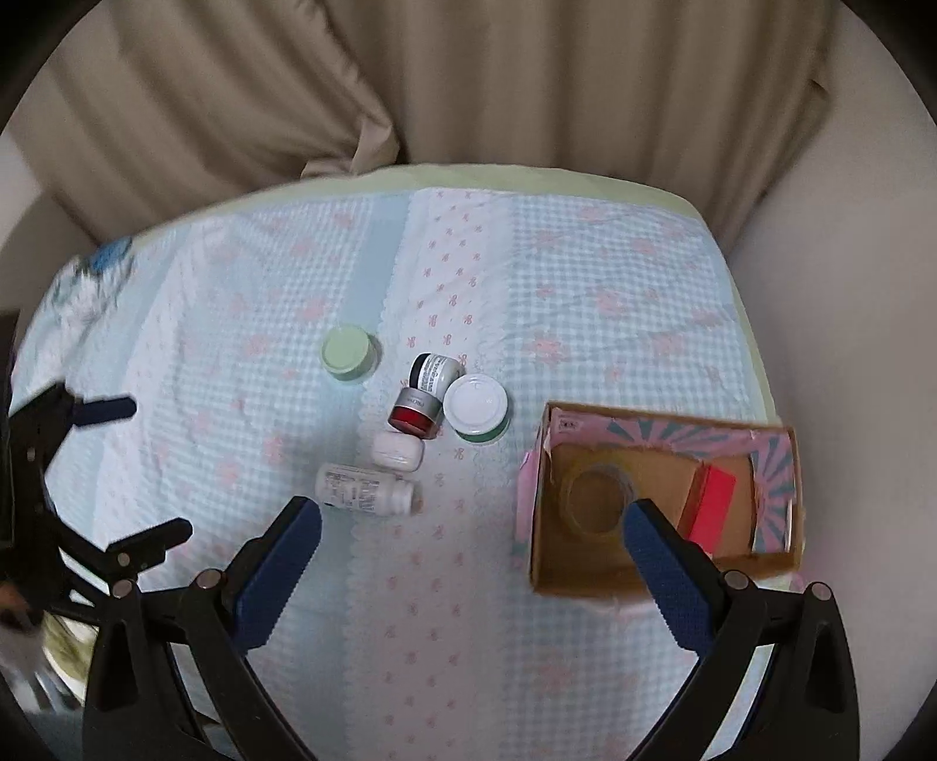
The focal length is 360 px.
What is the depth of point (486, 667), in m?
0.294
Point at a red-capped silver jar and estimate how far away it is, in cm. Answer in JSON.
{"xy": [416, 413], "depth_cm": 37.3}
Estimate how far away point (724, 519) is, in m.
0.304
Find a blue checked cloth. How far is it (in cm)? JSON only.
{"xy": [586, 293], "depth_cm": 46.0}
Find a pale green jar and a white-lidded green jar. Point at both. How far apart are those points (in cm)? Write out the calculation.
Pale green jar: pixel (347, 353), depth ≈ 40.7 cm
White-lidded green jar: pixel (476, 407), depth ≈ 36.6 cm
Gap across the image ≈ 16.4 cm
Depth gap = 40.7 - 36.6 = 4.1 cm
Distance = √(gap across the image² + depth gap²) = √(16.4² + 4.1²) = 16.9 cm
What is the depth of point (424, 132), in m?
0.571
